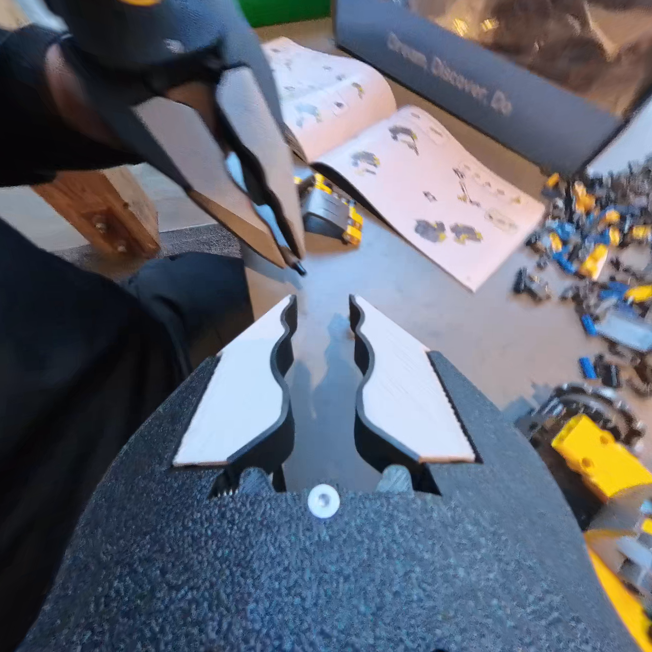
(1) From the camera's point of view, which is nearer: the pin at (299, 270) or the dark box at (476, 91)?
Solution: the pin
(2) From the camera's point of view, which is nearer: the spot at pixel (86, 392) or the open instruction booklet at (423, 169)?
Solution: the spot at pixel (86, 392)
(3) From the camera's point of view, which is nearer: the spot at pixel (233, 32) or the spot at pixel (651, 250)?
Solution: the spot at pixel (233, 32)
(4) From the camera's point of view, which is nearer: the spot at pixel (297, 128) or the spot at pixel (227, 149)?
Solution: the spot at pixel (227, 149)
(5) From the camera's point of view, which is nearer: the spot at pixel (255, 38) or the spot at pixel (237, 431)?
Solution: the spot at pixel (237, 431)
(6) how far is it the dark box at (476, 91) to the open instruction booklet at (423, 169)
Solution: 10.5 centimetres
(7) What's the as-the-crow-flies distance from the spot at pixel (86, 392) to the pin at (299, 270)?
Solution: 14.5 centimetres
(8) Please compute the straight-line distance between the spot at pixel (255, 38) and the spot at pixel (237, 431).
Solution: 19.8 centimetres
